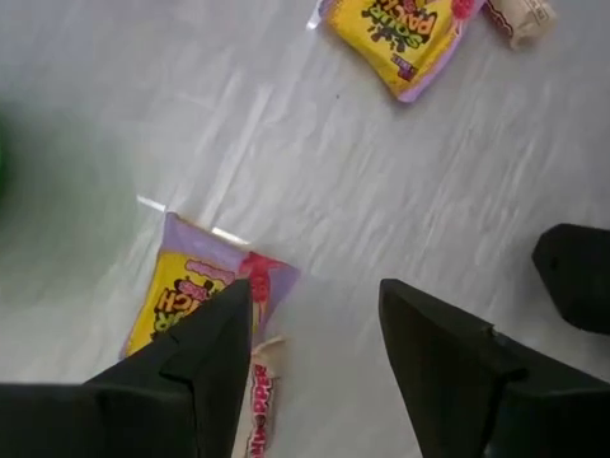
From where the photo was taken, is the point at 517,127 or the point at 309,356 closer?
the point at 309,356

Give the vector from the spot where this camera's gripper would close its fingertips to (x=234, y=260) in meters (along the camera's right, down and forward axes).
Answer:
(-0.039, -0.004, 0.097)

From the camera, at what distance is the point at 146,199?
219 millimetres

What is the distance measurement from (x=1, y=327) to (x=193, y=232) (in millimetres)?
113

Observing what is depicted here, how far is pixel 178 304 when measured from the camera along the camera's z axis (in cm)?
19.5

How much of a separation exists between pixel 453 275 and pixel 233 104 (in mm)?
155

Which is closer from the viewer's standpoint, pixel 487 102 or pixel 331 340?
pixel 331 340

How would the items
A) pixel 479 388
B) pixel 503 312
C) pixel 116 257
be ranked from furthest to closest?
pixel 503 312 > pixel 116 257 > pixel 479 388

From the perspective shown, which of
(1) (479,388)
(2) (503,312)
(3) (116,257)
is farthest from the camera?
(2) (503,312)

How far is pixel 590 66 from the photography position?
25.6 cm

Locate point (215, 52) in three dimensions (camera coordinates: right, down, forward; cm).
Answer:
(-5.1, -10.0, 23.1)

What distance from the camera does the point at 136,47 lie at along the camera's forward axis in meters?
0.226

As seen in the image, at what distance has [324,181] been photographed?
0.758ft

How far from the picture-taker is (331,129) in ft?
0.769

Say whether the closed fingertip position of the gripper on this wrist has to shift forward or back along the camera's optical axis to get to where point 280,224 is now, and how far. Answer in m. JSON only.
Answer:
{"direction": "forward", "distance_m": 0.116}

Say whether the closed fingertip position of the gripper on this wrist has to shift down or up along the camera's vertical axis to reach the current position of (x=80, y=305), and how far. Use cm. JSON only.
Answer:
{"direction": "down", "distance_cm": 2.0}

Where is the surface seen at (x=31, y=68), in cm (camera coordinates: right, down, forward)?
(-15.2, -8.9, 21.8)

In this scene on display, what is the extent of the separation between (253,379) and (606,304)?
0.166 metres

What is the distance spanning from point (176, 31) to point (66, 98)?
72 millimetres

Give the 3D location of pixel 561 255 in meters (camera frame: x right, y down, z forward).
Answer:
(0.125, 0.013, 0.209)

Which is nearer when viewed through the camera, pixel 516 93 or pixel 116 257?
pixel 116 257

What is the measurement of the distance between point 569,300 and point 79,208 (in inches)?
9.86

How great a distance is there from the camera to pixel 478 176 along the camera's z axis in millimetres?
242

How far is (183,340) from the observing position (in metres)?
0.071

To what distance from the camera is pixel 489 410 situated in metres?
0.062

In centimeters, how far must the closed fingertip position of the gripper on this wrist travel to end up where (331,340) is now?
12.0

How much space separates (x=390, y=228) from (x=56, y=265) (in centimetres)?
18.2
